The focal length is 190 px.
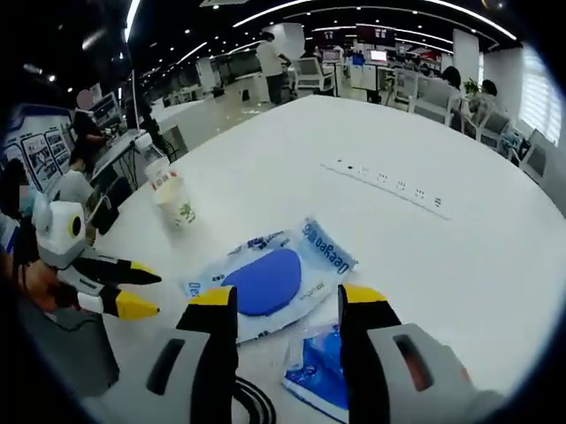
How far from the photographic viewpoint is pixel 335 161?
0.39 meters

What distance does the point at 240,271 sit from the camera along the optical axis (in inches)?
9.02

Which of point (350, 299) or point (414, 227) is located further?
point (414, 227)

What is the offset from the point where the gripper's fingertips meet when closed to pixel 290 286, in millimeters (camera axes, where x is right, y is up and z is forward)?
(-6, -34, 77)

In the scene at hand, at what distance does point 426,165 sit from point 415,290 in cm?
31.7

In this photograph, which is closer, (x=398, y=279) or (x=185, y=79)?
(x=398, y=279)

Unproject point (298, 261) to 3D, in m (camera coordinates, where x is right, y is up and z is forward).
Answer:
(0.016, -0.064, 0.227)

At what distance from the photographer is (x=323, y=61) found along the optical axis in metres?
2.45

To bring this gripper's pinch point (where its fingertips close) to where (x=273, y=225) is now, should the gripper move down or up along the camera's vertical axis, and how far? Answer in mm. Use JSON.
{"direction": "up", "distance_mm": 31}

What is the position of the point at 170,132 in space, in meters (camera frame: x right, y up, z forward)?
(-1.139, 0.766, 1.472)

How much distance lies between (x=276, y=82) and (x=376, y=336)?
3688 millimetres

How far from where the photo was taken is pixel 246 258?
0.805 ft

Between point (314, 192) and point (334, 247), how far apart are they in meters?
0.14

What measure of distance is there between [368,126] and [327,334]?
0.58 metres

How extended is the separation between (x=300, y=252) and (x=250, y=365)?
0.16 m

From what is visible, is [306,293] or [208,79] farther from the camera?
[208,79]

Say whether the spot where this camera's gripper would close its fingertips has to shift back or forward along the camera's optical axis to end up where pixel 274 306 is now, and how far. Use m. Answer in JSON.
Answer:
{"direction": "forward", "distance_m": 0.063}

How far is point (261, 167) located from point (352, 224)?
246mm

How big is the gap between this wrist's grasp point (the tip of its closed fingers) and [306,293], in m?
0.08

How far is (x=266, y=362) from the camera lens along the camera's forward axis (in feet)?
0.50

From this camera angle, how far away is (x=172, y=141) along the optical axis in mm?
1542

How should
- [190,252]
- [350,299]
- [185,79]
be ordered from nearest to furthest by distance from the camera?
[350,299], [190,252], [185,79]

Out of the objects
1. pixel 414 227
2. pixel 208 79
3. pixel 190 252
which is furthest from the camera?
pixel 208 79

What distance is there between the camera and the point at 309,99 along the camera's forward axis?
831 millimetres

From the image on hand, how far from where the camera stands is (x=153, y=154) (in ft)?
0.87

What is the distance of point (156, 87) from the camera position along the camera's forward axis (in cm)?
337.8

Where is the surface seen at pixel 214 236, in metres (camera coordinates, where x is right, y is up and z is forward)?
(-0.118, -0.044, 0.292)
